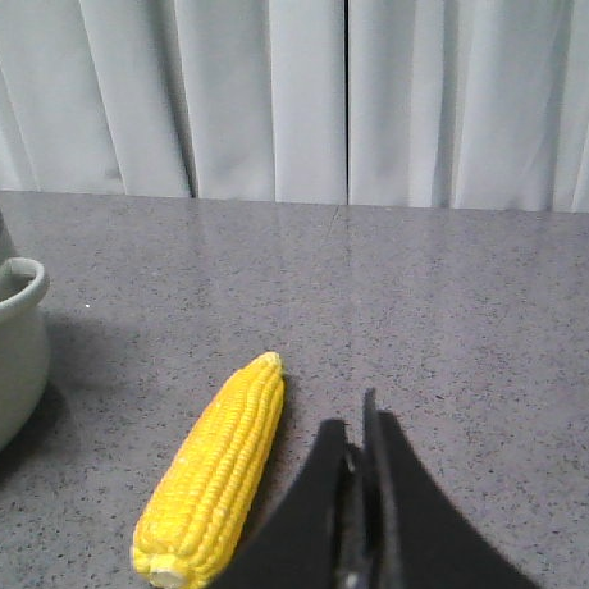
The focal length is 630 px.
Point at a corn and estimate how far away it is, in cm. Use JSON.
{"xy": [213, 473], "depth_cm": 33.6}
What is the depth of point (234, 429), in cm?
36.5
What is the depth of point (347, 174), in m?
0.76
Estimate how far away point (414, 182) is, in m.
0.75
